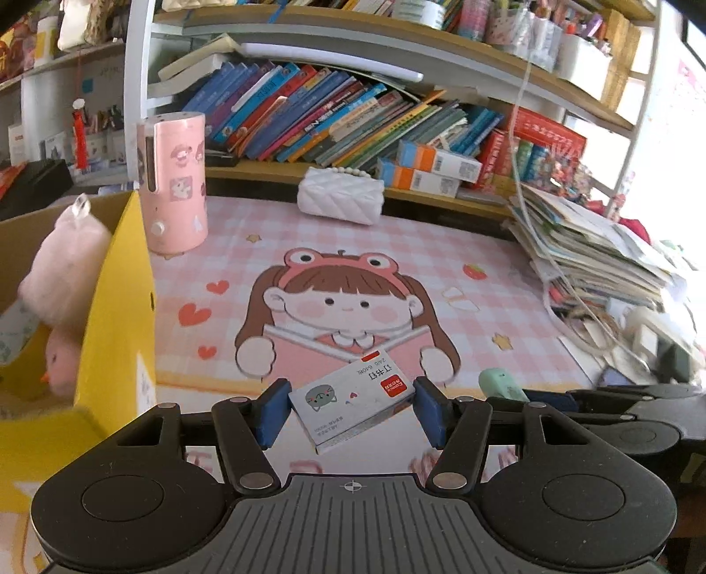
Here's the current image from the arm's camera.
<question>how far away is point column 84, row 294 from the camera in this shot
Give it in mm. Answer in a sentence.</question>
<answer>From the viewpoint of this photo, point column 84, row 294 is 149mm away.</answer>
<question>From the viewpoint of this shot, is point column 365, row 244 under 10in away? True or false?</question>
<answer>False.</answer>
